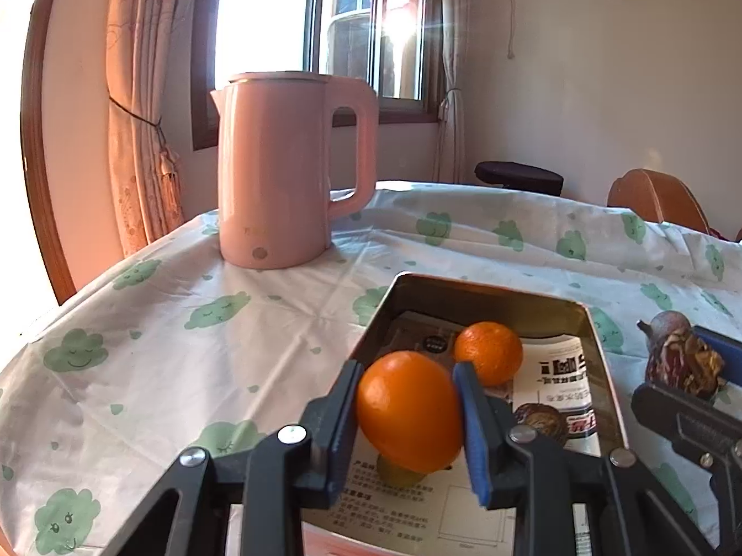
Input: From the camera's view, would pushing the pink kettle on its right side make it slide toward the orange @ x=406, y=397?
Output: no
Input: Someone told to hand over the left one of the orange @ x=406, y=397 and the pink kettle, as seen in this photo, gives the orange @ x=406, y=397. Was that wrong?
Output: yes
Input: If a camera held a short fixed distance away must tile images to capture a whole object, which of the orange @ x=406, y=397 or the pink kettle would need more tiles?
Output: the pink kettle
Input: If a lidar swept both from the same distance, which of the pink kettle or the orange @ x=406, y=397 would it hit with more beams?
Output: the pink kettle
Input: If you slide a sheet of paper up over the printed photo from its bottom edge, which of the pink kettle or the orange @ x=406, y=397 gets hidden first?
Output: the orange
